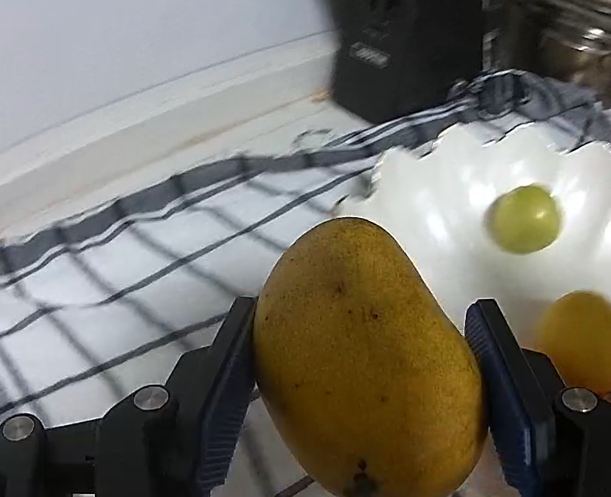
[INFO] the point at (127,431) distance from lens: 7.3 centimetres
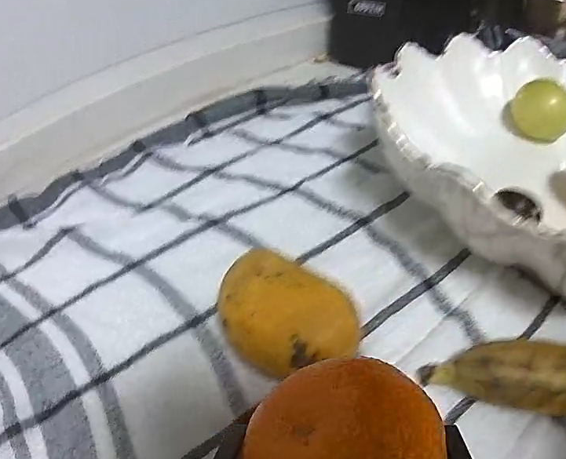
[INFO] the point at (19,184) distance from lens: 35.6 centimetres
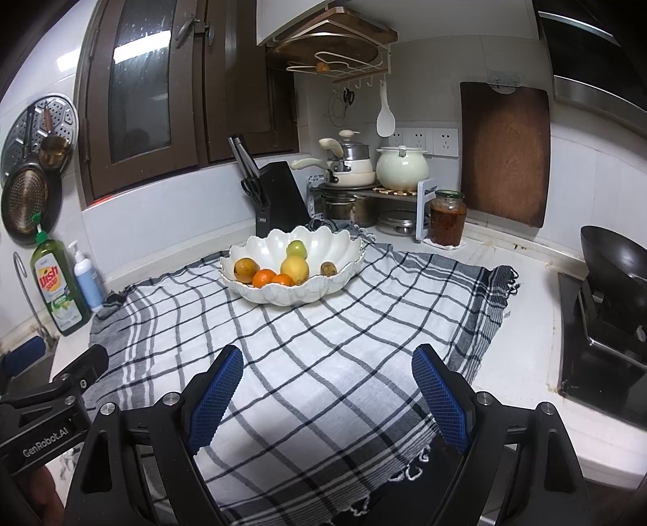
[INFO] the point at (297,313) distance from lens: 40.9 centimetres
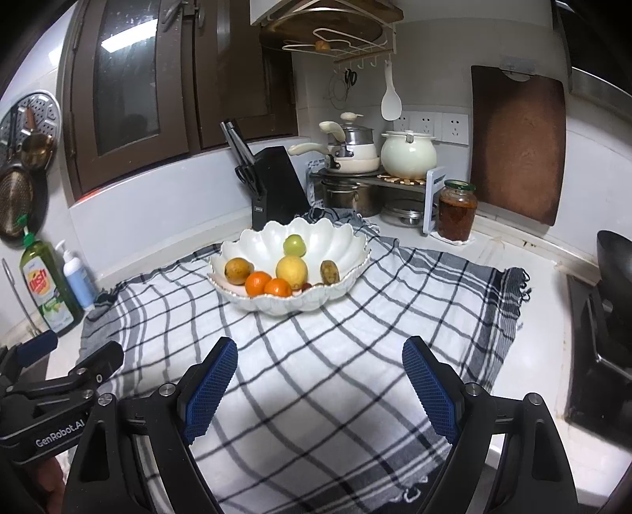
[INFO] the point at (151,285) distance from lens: 45.8 centimetres
